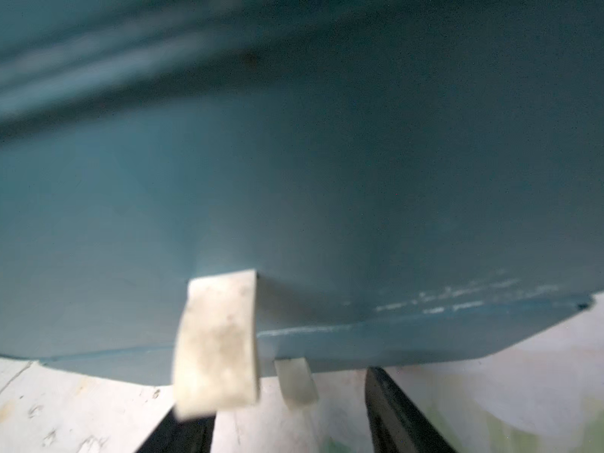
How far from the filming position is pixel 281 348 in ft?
0.305

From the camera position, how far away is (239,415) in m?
0.134

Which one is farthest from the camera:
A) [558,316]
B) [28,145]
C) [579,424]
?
[579,424]

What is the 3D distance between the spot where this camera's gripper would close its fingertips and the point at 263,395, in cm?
5.7

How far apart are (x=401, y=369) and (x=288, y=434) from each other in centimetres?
6.6

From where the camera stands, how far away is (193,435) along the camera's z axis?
69 mm

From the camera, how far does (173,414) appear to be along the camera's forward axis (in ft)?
0.221

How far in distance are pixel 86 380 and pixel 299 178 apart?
21.3 cm

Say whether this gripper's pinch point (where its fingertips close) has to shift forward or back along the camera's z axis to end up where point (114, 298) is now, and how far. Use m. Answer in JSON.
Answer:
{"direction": "back", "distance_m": 0.038}

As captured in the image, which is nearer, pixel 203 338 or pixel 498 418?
pixel 203 338

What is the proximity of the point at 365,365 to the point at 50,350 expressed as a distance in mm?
131

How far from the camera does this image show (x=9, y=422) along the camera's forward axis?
148mm

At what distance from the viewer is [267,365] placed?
11.2cm

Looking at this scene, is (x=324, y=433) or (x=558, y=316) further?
(x=324, y=433)

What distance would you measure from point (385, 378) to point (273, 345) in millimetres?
39

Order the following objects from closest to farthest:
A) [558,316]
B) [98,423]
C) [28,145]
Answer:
[28,145], [558,316], [98,423]

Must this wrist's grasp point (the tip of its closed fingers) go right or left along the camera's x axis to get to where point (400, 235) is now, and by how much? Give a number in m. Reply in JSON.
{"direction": "right", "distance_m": 0.024}

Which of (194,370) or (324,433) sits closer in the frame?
(194,370)

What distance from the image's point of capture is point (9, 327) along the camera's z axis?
6.3 centimetres

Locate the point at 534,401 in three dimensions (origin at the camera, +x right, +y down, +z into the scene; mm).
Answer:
(106, 75, 123)

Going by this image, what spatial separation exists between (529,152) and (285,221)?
0.113 feet

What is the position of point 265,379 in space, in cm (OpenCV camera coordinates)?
(-2.1, 8.1, 14.1)

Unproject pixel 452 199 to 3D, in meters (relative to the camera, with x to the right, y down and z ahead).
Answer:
(0.023, -0.004, 0.042)

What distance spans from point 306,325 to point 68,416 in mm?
183

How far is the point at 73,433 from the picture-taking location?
14.0 cm

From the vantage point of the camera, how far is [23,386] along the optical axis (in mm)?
160

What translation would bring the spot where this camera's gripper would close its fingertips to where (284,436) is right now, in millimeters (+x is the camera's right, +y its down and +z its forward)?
(-3, 47, 33)
